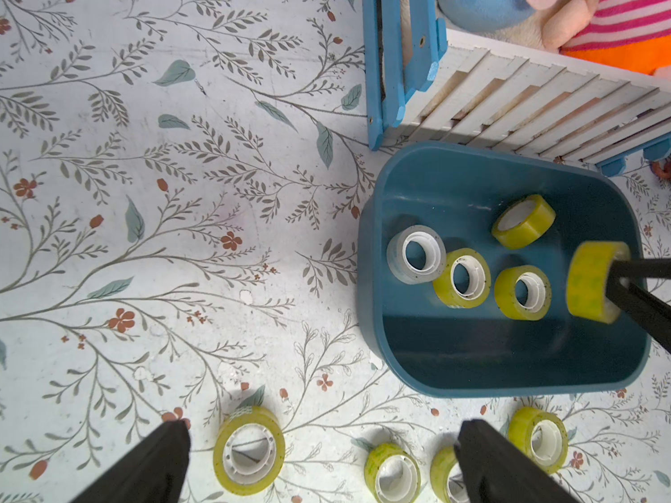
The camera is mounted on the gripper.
1. Does the tape near (250, 444) lie left or right of the jaws?
Left.
2. I'm aiming for the roll near (533, 308): left or right from here?
Right.
3. Give the along-axis distance from the fingertip plane to the roll near (533, 308).
171 mm.
